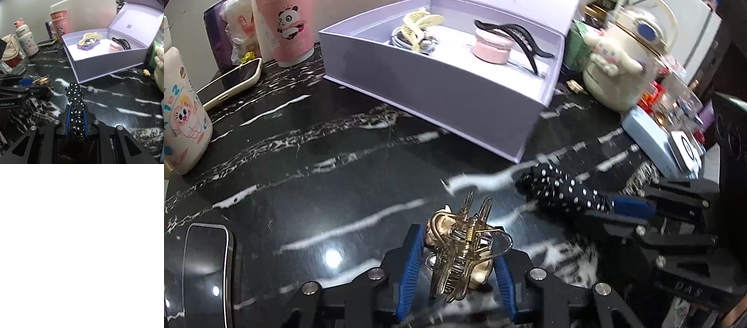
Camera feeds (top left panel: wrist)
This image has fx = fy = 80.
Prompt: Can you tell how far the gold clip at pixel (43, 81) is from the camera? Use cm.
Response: 15.8

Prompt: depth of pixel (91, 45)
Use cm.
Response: 25.5

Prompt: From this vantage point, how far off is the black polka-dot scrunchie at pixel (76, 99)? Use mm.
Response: 114

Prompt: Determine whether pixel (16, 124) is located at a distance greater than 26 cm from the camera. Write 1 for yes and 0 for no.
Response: 0

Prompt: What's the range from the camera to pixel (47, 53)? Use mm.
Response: 307

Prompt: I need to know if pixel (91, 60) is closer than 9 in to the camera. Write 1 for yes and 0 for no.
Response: 1

